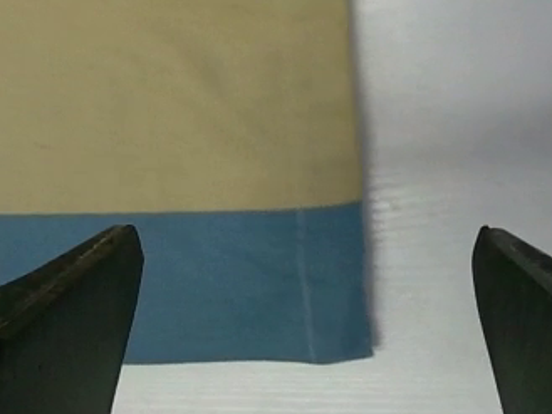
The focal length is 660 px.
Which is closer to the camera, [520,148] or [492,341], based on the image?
[492,341]

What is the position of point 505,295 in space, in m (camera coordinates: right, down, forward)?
(0.043, 0.016, 0.123)

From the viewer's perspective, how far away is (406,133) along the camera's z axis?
215 millimetres

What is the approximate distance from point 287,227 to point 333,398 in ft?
0.232

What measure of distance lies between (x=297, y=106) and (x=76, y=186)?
0.297 feet

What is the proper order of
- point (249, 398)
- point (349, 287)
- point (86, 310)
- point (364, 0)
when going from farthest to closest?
point (249, 398)
point (349, 287)
point (364, 0)
point (86, 310)

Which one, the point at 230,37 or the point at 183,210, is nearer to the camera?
the point at 230,37

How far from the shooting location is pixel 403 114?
21.3 centimetres

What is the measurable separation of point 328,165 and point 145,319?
0.314 ft

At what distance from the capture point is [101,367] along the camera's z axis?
0.126m

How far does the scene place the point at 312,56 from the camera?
8.35 inches

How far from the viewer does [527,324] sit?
11.0 centimetres

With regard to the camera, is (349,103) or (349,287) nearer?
(349,103)

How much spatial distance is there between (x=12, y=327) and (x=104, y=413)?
4.6cm

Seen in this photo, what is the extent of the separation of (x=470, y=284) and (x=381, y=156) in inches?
2.13

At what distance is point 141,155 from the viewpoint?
238mm

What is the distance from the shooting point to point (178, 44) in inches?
8.73

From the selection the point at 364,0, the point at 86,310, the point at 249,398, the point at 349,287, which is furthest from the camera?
the point at 249,398

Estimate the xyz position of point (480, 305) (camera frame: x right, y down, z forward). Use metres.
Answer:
(0.044, 0.021, 0.144)

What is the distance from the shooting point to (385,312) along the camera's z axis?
0.238 meters

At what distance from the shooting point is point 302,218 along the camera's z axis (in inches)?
9.08

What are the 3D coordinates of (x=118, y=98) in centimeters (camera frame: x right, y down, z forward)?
(-5.5, -3.9, 23.3)

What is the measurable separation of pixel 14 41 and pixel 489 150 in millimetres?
170
